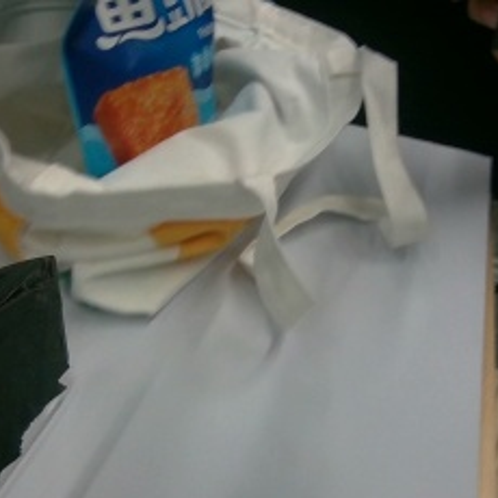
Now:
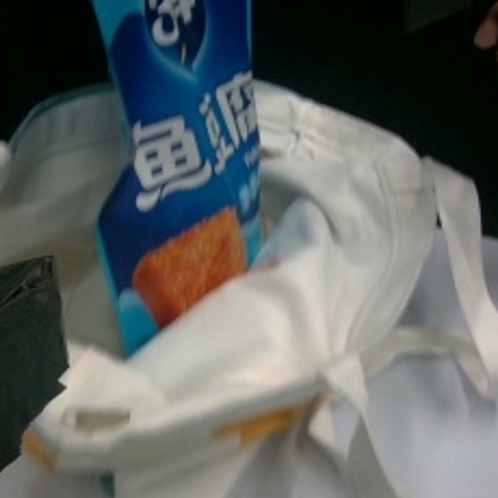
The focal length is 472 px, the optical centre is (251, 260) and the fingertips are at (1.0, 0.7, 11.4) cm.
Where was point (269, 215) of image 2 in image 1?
[224, 99]
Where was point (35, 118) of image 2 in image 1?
out of view
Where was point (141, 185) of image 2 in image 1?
[102, 29]
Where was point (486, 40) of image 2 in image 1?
out of view
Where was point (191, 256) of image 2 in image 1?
[146, 103]
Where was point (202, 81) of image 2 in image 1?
out of view
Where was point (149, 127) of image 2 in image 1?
out of view
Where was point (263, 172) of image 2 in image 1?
[220, 58]
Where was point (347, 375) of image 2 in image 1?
[260, 183]
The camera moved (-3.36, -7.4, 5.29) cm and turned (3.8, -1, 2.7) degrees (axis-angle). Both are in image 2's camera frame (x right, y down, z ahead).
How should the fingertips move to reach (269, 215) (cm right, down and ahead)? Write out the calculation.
In image 1: (224, 99)
Lens distortion: small
Without the rotation = (224, 99) rotated by (-3.8, 1, -2.7) degrees = (226, 135)
Shift in y = 135 - 215 = -80 px
Pixels from centre = 135 - 260 = -125 px
Depth = (focal length · move down - pixels from centre · move ahead) / shift = (472 · (-7.4) - (-125) · 5.29) / (-80) = (-3492.8 - (-661.25)) / (-80) = -2831.55 / (-80) = 35.4 cm
Right of the camera = (x - centre x) · depth / focal length = (269 - 251) · 35.4 / 472 = 1.3 cm
Down from the camera = (y - centre y) · depth / focal length = (215 - 260) · 35.4 / 472 = -3.4 cm
From the fingertips = (right, down, depth) - fingertips = (1.3, -3.4, 35.4) - (1.0, 0.7, 11.4) = (0.3, -4.1, 24.0) cm
Between the fingers? no
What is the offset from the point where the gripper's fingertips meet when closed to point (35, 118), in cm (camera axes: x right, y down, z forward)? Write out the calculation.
In image 1: out of view, so can't triangulate
Estimated depth ≈ 23.1 cm
Right of the camera = (x - centre x) · depth / focal length = (35 - 251) · 23.1 / 472 = -10.6 cm
Down from the camera = (y - centre y) · depth / focal length = (118 - 260) · 23.1 / 472 = -6.9 cm
From the fingertips = (right, down, depth) - fingertips = (-10.6, -6.9, 23.1) - (1.0, 0.7, 11.4) = (-11.6, -7.6, 11.7) cm
Between the fingers? no
